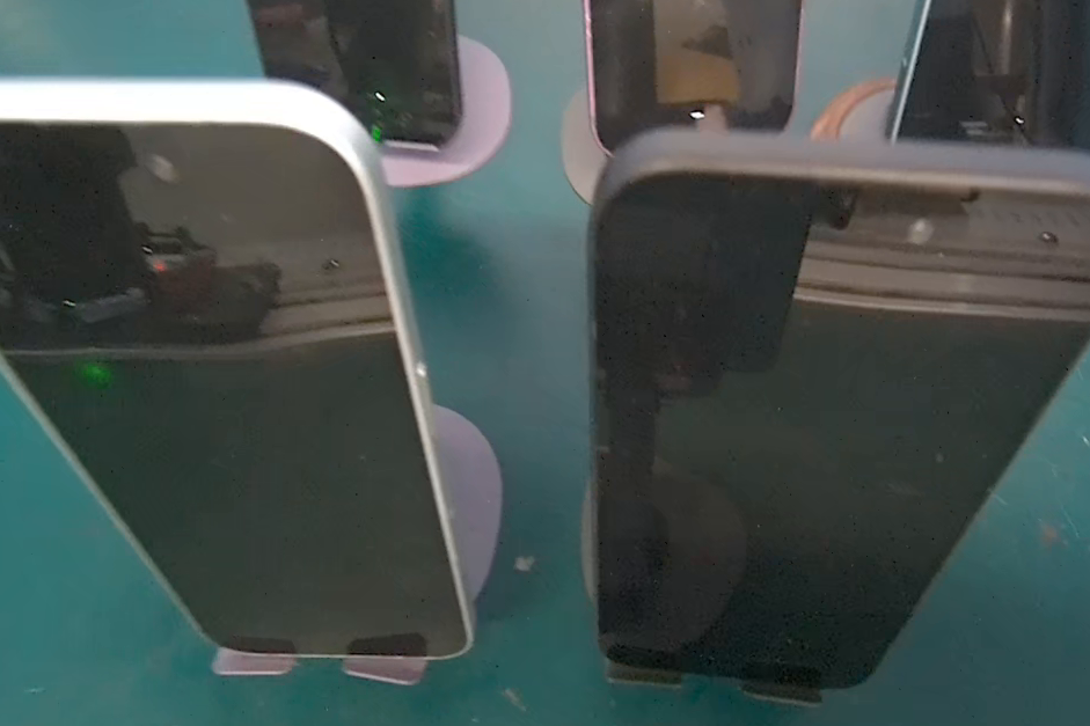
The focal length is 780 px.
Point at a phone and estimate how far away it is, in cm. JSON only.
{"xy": [151, 233], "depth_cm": 11.2}
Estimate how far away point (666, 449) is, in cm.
13.6
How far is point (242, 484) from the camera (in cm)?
15.4
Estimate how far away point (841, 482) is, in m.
0.14
